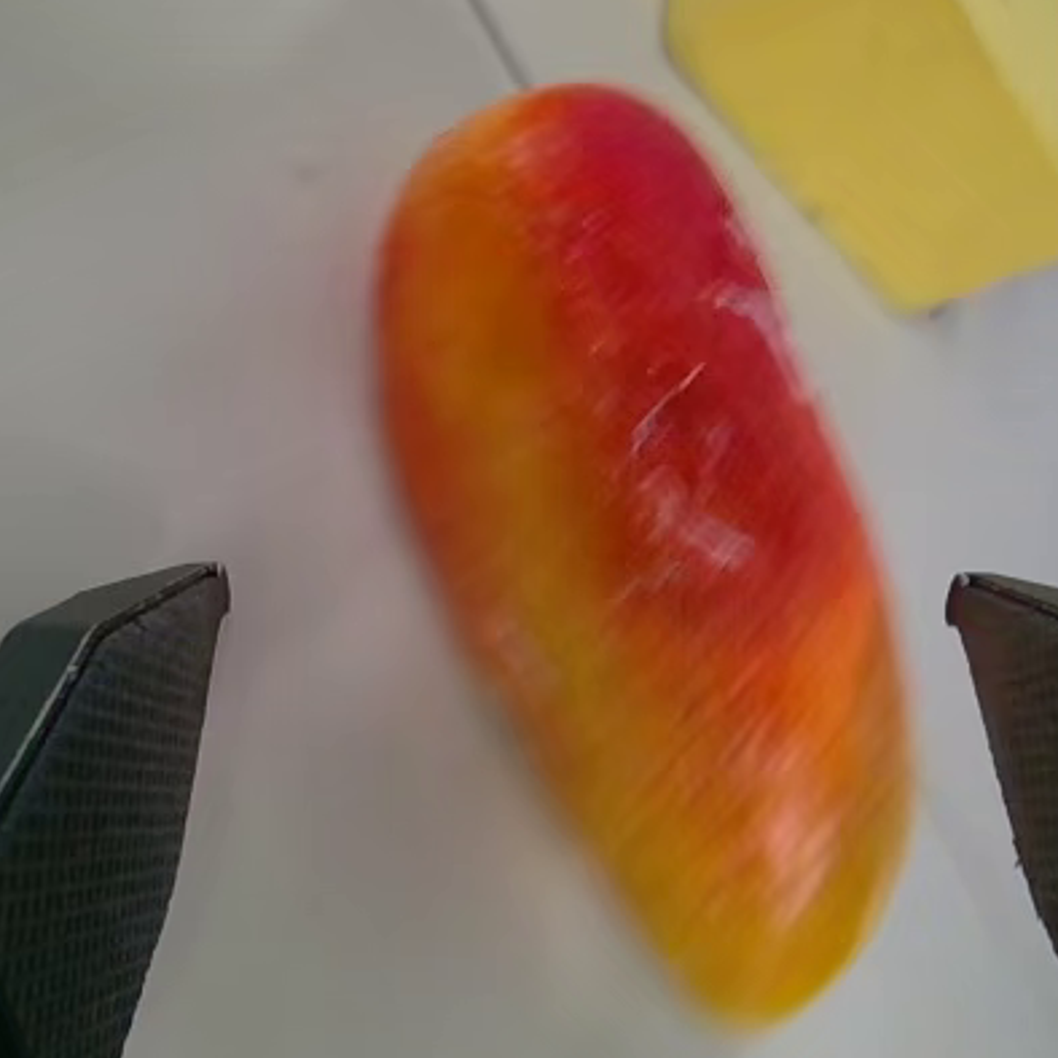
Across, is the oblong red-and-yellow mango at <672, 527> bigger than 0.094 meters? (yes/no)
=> No.
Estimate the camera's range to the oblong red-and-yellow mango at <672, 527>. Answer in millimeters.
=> 116 millimeters.
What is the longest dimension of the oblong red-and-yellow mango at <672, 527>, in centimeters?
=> Approximately 11.4 centimeters.
